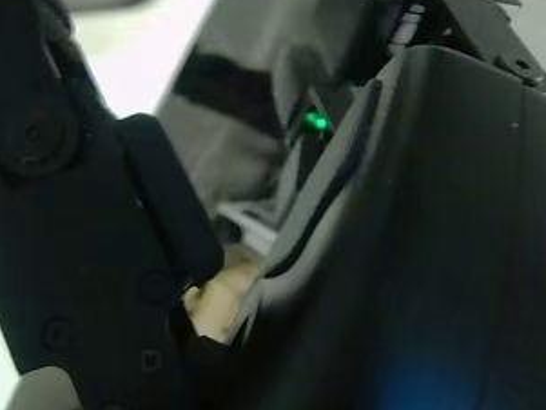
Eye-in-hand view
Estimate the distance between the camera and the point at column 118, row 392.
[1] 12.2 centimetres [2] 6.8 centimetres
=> [2]
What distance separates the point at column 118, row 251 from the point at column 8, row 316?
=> 1.6 centimetres
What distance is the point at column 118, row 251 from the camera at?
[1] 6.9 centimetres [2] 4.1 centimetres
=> [1]
